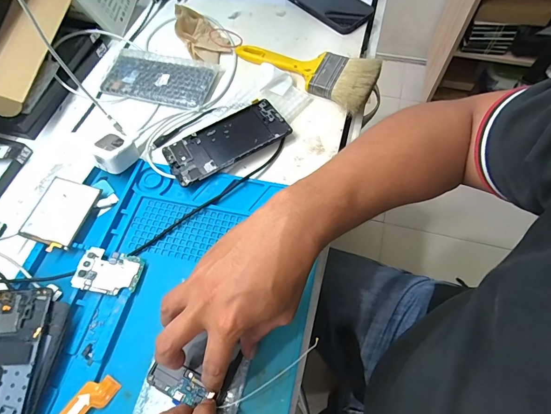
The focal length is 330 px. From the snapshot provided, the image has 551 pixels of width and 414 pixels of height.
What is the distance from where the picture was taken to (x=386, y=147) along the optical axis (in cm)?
30.6

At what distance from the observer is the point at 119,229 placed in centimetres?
39.7

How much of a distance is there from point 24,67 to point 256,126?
1.006 feet

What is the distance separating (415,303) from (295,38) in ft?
1.490

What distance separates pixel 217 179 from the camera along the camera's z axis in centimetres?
42.0

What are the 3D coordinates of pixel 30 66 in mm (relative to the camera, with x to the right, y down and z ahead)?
(-318, -183, 433)

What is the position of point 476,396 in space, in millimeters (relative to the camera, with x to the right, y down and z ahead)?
(150, 141, 250)

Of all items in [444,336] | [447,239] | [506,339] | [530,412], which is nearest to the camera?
[530,412]

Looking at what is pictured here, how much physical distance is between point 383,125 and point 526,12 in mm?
894

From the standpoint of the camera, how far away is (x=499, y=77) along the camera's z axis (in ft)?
3.543

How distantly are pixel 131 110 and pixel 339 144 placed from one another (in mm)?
309

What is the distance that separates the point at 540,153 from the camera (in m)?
0.251

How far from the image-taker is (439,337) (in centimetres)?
30.3

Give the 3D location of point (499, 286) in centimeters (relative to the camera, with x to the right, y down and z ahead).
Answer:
(18.2, 6.4, 27.2)

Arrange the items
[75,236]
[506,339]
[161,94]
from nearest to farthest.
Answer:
1. [506,339]
2. [75,236]
3. [161,94]

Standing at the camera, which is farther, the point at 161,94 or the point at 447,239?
the point at 447,239

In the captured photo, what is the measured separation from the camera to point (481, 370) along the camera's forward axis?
0.829ft

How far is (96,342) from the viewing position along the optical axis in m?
0.335

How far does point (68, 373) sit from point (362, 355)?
36.9cm

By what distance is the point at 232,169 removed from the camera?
430 mm

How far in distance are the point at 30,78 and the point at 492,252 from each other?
128.2 cm

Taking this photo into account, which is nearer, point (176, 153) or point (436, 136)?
point (436, 136)

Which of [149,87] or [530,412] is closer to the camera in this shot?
[530,412]
